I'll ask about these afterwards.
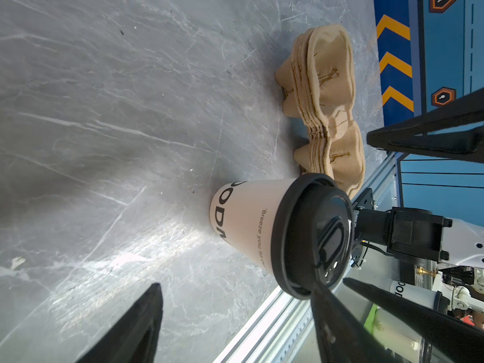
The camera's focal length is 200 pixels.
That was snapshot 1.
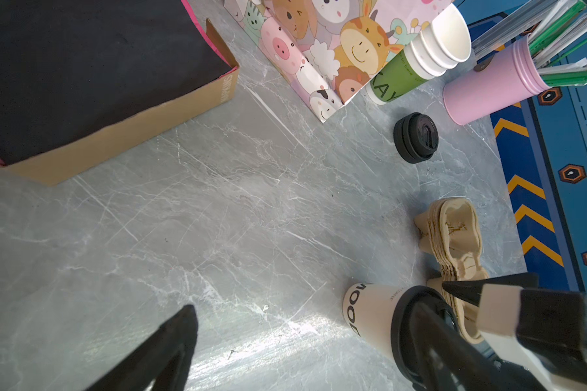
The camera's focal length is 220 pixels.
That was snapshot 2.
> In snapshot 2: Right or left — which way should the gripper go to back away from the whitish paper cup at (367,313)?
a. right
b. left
b
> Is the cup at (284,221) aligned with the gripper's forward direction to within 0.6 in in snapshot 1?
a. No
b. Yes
a
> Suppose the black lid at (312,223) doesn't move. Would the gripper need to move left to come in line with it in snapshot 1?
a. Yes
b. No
b
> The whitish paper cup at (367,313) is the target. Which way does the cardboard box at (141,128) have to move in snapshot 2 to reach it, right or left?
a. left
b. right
b
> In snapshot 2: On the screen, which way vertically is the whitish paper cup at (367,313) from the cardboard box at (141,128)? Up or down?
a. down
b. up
a
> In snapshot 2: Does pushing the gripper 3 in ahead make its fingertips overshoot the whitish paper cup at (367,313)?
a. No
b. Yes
a
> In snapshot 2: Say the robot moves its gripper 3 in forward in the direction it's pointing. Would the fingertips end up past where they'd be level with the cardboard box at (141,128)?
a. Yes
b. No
b
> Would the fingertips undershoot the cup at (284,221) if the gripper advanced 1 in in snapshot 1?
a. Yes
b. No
a
